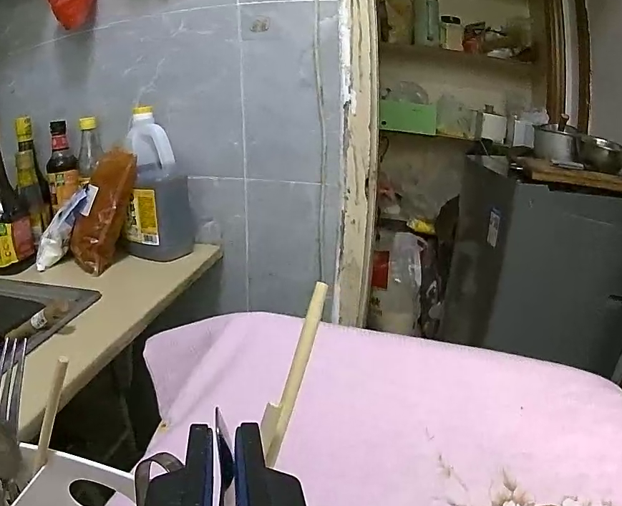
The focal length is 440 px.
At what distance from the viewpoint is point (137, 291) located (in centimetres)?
58.2

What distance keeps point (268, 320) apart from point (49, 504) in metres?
0.303

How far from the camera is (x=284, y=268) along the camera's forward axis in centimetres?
76.3

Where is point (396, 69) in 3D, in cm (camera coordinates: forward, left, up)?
(184.5, -41.5, 82.3)

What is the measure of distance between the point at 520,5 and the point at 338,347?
1.994 metres

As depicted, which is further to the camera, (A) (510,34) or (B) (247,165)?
(A) (510,34)

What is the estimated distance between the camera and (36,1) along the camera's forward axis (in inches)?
25.64

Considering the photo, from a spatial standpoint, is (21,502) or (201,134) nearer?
(21,502)

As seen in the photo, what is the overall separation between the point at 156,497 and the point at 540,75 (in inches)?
83.09

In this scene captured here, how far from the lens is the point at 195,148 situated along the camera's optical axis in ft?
2.345

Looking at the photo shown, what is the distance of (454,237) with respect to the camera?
1.555m

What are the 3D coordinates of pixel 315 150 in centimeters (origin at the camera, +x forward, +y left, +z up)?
(68.9, -1.1, 16.3)

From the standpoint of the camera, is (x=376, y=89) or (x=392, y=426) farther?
(x=376, y=89)

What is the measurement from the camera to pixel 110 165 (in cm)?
64.3

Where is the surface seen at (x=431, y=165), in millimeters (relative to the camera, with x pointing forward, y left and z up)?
(1927, -556, 404)

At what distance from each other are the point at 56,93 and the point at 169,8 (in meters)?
0.286

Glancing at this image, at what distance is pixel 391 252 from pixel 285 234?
98.5 centimetres

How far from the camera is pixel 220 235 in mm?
761

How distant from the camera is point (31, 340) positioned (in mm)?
433

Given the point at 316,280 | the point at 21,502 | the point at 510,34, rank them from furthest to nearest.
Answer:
1. the point at 510,34
2. the point at 316,280
3. the point at 21,502

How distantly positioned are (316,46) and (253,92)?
0.414 ft

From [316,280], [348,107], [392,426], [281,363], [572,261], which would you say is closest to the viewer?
[392,426]

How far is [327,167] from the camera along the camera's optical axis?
694mm
